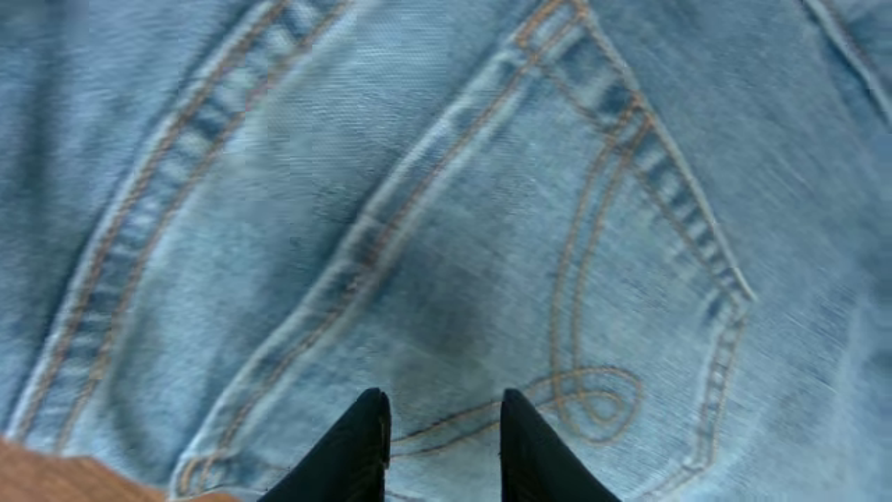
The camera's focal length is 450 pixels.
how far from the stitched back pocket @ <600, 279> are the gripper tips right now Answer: 6.3cm
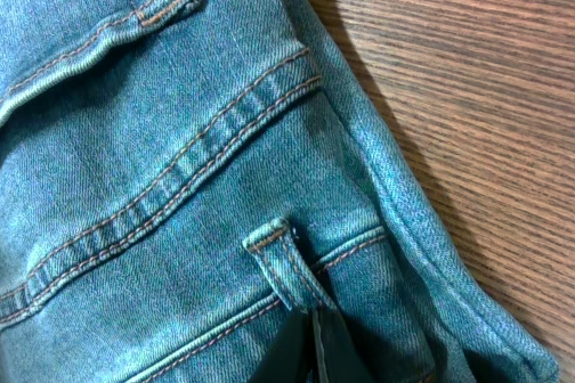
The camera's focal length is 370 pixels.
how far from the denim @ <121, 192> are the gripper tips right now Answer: 7.4cm
